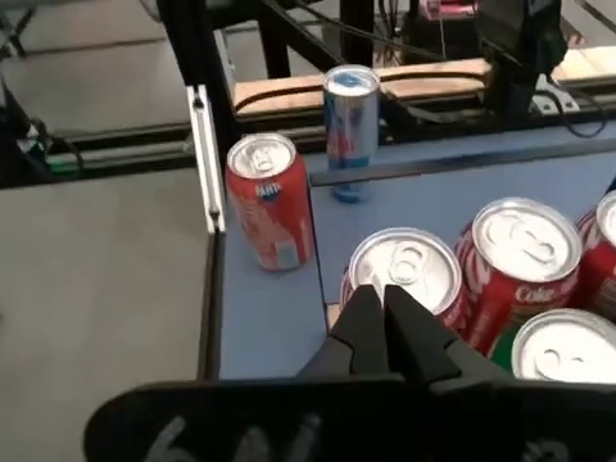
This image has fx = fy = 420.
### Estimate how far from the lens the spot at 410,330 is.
Approximately 0.08 m.

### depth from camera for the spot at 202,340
Approximately 0.37 m.

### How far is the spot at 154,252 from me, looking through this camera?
Approximately 1.47 m.

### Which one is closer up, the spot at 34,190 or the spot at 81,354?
The spot at 81,354.

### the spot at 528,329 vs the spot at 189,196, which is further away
The spot at 189,196.

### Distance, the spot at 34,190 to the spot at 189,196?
Approximately 0.64 m.

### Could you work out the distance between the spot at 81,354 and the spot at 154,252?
Approximately 0.38 m.

